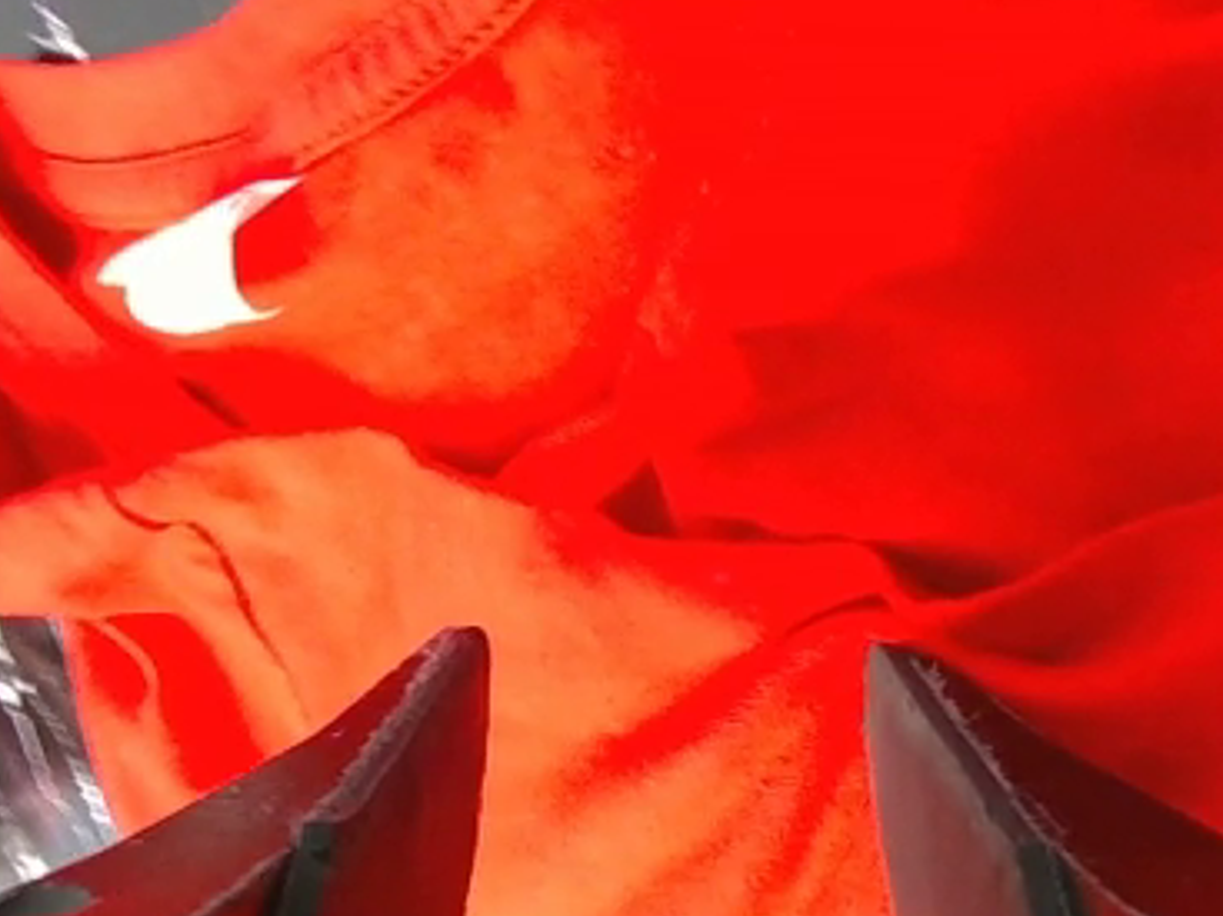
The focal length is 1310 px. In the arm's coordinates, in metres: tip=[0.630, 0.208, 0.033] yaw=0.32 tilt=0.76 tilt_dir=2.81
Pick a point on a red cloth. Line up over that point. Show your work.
Red cloth: at (888, 144)
Spot straight below the gripper: (703, 643)
Gap right in the picture ≈ 0.017 m
Gap up in the picture ≈ 0.059 m
Picture right, in the arm's axes = (cos(yaw), sin(yaw)) = (cos(0.32), sin(0.32)) = (0.949, 0.315)
Picture up, in the arm's axes = (-sin(yaw), cos(yaw)) = (-0.315, 0.949)
Move = gap right × picture right + gap up × picture up = 0.017 × (0.949, 0.315) + 0.059 × (-0.315, 0.949) = (-0.002, 0.061) m
Goal = tip + move = (0.630, 0.208) + (-0.002, 0.061) = (0.628, 0.269) m
Length of the move = √((-0.002)² + 0.061²) = 0.061 m
Lined up before the move (within 0.02 m)? 0.061 ≥ 0.02, so no
